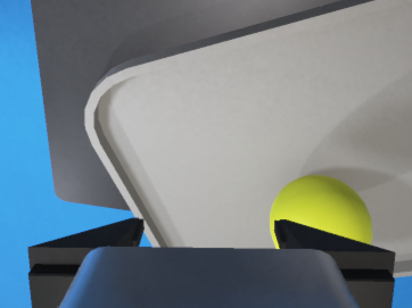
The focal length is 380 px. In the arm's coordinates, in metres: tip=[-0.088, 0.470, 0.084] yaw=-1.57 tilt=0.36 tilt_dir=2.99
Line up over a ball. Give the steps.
Ball: at (323, 208)
Spot straight below the gripper: (218, 95)
Offset right in the image ≈ 0.072 m
Offset up in the image ≈ -0.054 m
Image right, in the arm's axes = (cos(yaw), sin(yaw)) = (cos(-1.57), sin(-1.57)) = (0.001, -1.000)
Image up, in the arm's axes = (-sin(yaw), cos(yaw)) = (1.000, 0.001)
Move = offset right · image right + offset up · image up = 0.072 · (0.001, -1.000) + (-0.054) · (1.000, 0.001) = (-0.054, -0.072) m
Goal = tip + move = (-0.088, 0.470) + (-0.054, -0.072) = (-0.142, 0.398) m
Distance to move = √((-0.054)² + (-0.072)²) = 0.090 m
Lined up already (within 0.02 m)? 0.090 ≥ 0.02, so no
